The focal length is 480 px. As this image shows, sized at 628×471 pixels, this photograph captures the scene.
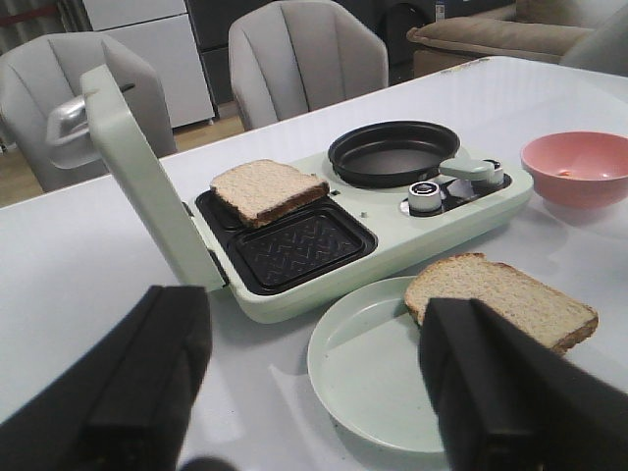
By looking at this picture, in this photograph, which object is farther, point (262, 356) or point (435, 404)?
point (262, 356)

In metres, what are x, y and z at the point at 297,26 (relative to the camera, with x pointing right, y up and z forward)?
(-0.051, 0.555, 1.438)

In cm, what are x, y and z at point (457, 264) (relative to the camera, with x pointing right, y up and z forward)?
(13.5, -4.8, 45.6)

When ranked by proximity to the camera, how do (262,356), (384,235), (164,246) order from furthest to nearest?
(384,235) → (262,356) → (164,246)

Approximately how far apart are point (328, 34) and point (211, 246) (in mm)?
1111

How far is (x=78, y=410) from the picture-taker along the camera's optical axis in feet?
0.231

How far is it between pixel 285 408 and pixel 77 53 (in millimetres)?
1555

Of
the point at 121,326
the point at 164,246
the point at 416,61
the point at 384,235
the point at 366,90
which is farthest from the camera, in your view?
the point at 416,61

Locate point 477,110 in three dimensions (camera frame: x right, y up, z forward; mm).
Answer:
(297, 189, 883)

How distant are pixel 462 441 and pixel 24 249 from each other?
2.441 feet

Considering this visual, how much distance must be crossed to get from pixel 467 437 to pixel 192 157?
856 millimetres

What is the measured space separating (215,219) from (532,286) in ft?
1.104

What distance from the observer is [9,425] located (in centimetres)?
6.7

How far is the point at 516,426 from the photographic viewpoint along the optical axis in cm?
7.4

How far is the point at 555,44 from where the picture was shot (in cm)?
146.1

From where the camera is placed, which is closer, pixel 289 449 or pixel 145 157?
pixel 145 157

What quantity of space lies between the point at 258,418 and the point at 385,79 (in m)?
1.212

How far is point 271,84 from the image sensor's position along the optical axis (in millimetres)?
1415

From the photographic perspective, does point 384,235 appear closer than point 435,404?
No

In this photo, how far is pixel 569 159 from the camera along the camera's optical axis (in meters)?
0.614

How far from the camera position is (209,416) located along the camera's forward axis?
1.307 ft

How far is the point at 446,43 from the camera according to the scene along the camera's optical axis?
1798 mm

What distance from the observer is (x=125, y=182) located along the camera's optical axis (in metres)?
0.323
